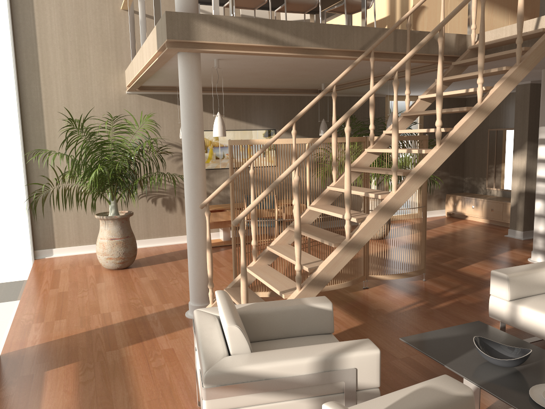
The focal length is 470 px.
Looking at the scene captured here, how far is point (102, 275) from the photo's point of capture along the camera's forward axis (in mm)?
5913

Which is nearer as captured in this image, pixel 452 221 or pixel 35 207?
pixel 35 207

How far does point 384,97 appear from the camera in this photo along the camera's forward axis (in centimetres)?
883

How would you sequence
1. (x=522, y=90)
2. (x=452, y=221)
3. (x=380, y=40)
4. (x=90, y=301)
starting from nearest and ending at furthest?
(x=380, y=40) → (x=90, y=301) → (x=522, y=90) → (x=452, y=221)

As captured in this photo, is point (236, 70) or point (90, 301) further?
point (236, 70)

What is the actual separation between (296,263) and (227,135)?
15.4ft

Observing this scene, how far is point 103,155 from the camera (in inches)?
243

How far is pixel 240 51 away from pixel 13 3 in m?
4.19

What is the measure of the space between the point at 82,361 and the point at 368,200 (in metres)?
3.11

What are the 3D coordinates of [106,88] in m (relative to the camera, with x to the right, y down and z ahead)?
(-2.46, -1.71, 6.98)

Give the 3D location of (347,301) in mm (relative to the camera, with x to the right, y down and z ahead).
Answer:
(759, 979, 4755)

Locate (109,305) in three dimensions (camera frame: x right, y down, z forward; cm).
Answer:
(-167, 103, 482)

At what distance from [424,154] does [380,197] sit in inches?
67.5

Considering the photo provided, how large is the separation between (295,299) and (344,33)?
270cm

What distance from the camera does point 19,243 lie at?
5516 millimetres

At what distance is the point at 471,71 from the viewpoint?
574 cm

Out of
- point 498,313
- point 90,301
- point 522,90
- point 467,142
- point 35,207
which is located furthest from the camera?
point 467,142

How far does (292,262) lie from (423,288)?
6.65 feet

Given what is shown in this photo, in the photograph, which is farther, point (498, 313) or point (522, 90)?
point (522, 90)

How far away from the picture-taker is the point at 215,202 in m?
7.83

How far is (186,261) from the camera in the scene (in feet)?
21.3

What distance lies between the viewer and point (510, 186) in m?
8.74

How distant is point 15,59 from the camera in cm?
641
